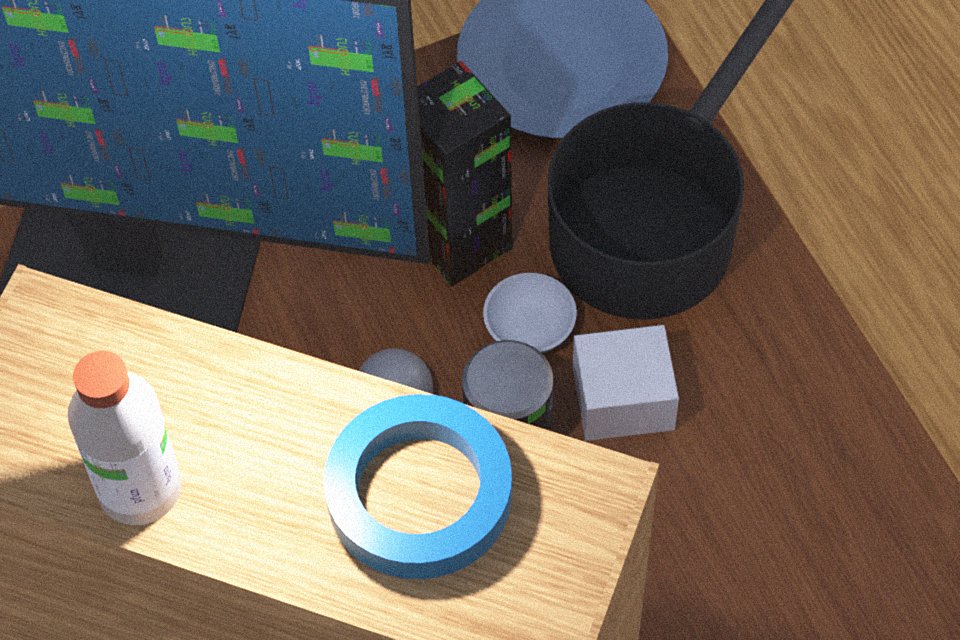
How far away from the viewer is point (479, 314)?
189.7 centimetres

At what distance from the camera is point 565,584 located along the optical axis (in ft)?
4.201

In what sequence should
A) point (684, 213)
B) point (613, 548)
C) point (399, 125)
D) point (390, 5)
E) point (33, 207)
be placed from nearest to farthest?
point (613, 548), point (390, 5), point (399, 125), point (33, 207), point (684, 213)

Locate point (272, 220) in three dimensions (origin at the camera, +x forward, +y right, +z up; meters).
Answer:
(1.775, -0.172, 0.082)

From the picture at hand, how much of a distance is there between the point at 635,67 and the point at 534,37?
0.339ft

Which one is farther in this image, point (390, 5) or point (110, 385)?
point (390, 5)

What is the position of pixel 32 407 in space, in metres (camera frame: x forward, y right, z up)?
(1.349, -0.282, -0.055)

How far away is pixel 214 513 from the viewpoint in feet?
4.294

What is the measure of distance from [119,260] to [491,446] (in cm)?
69.1

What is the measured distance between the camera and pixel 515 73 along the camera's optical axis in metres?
2.026

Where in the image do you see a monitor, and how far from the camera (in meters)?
(206, 141), 1.690 meters

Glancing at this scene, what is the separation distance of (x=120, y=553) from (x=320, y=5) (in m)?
0.433

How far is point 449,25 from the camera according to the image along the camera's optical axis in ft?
9.734

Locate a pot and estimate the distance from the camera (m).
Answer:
(652, 196), 1.953 m

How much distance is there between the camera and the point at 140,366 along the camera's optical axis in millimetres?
1362

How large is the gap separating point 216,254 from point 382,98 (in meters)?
0.378

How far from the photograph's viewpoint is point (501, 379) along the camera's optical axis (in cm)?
173.8

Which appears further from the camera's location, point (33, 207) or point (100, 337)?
point (33, 207)

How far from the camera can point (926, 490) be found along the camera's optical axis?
1802mm
